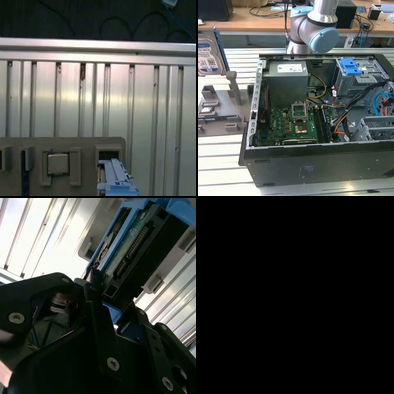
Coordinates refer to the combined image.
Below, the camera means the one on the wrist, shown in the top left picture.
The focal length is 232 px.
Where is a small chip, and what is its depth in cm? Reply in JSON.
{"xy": [57, 163], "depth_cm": 36.0}
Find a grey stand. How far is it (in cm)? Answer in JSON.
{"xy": [33, 182], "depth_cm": 37.0}
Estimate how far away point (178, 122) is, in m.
0.381
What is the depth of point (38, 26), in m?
1.211
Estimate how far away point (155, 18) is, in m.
1.207
